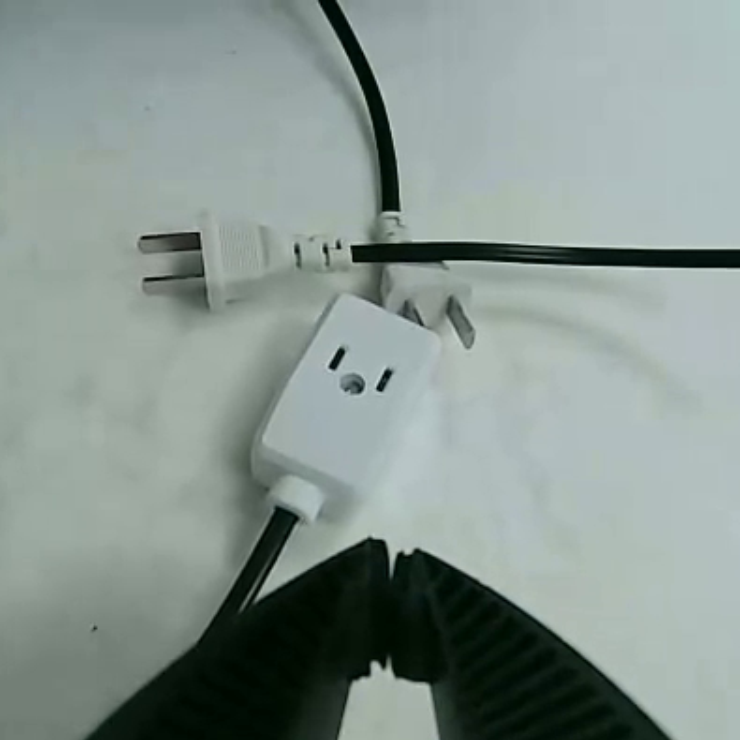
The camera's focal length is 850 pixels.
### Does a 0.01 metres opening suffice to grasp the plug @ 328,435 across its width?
no

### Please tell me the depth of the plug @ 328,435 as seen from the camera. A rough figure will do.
18 centimetres, roughly.

